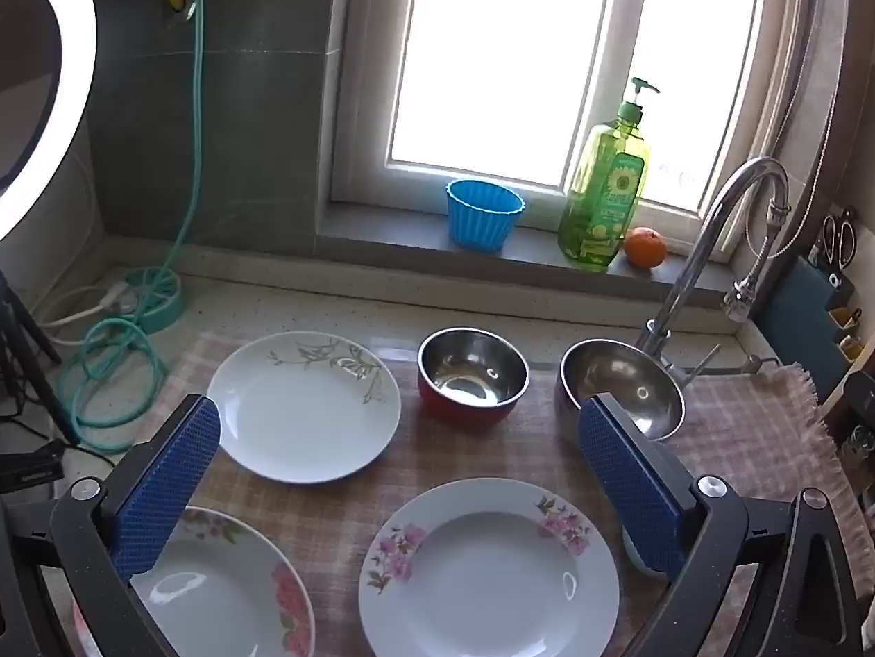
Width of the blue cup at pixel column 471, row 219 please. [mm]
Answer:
92 mm
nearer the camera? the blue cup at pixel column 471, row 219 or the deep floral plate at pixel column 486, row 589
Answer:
the deep floral plate
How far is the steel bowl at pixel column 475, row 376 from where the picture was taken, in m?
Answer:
0.436 m
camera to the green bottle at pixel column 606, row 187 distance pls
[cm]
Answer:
52.4 cm
